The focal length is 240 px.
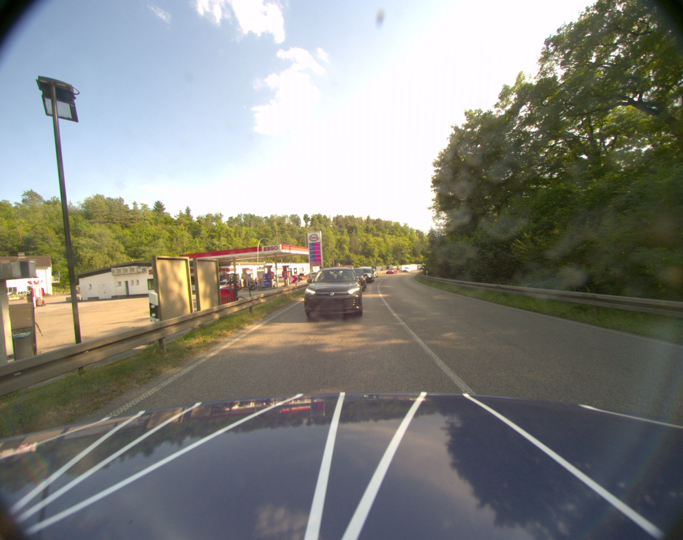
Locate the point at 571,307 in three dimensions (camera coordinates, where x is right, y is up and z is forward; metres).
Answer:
(6.65, -1.01, 6.97)

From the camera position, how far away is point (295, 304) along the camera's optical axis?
1164 centimetres

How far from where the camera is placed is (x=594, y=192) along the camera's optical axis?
13.6 meters

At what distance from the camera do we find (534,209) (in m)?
16.8

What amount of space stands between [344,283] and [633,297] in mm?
9171

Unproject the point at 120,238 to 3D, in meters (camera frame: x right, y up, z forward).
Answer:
(-71.07, 10.88, 76.51)

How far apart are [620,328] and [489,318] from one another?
2.76 meters

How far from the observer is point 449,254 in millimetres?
22014

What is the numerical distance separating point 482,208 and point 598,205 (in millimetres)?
10385

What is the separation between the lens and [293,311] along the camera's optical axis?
986 centimetres

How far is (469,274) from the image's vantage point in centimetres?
1694

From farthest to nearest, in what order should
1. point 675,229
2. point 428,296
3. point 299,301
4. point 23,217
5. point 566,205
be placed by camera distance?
1. point 23,217
2. point 566,205
3. point 428,296
4. point 299,301
5. point 675,229

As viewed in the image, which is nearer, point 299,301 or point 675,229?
point 675,229

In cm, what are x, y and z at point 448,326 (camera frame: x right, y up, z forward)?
(289, -147, 657)

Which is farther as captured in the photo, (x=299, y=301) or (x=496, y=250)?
(x=496, y=250)

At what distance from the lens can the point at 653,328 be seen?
210 inches

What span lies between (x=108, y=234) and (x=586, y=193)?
300 feet

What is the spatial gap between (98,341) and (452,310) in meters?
13.0

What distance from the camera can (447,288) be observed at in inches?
655

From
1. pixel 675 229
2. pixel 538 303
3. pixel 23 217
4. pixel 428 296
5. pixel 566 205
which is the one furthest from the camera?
pixel 23 217

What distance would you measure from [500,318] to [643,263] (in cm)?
340

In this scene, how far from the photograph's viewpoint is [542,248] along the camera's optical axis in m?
12.2

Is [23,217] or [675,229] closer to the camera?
[675,229]
